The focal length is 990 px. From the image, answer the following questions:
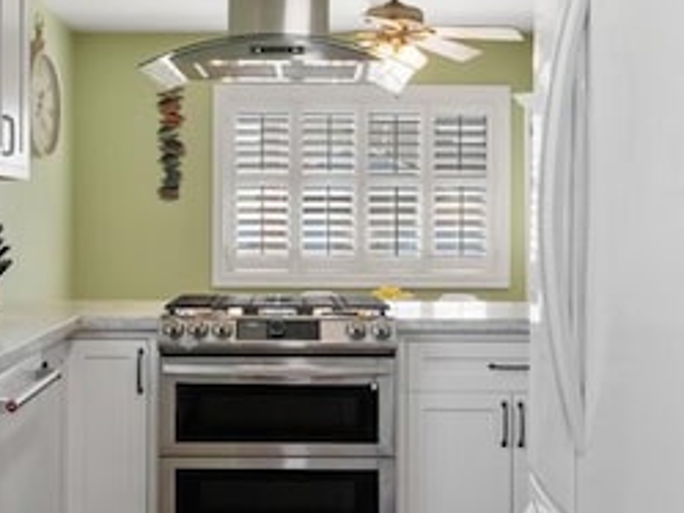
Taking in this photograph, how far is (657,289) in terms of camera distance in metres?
1.39

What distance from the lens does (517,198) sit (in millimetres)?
6615

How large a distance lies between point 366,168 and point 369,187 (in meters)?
0.13

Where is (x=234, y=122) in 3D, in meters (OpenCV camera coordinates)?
(-0.71, -0.89, 6.43)

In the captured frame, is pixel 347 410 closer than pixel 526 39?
Yes

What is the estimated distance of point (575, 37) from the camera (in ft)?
5.29

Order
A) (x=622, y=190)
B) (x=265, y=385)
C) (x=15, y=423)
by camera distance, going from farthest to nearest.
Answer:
(x=265, y=385) > (x=15, y=423) > (x=622, y=190)

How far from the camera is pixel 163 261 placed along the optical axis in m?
6.43

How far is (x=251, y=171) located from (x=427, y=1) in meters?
1.71

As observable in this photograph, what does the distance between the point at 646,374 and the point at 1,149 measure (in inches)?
100

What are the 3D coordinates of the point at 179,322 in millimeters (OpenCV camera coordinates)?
(-533, 213, 3197)

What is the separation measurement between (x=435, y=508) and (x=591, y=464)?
5.96 ft

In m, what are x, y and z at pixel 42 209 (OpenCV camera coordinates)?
(-1.73, -0.27, 5.56)

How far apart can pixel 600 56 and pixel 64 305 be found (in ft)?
8.75

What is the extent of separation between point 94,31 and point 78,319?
11.6 ft

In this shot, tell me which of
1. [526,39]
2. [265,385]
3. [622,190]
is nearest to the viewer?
[622,190]

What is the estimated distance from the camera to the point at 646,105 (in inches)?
55.9

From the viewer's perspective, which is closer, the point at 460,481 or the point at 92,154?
the point at 460,481

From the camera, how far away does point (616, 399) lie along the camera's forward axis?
4.96ft

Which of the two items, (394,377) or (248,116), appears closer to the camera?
(394,377)

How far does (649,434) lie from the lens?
1.42 metres

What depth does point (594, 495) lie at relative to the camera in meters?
1.61

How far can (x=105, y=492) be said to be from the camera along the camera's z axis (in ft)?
10.8
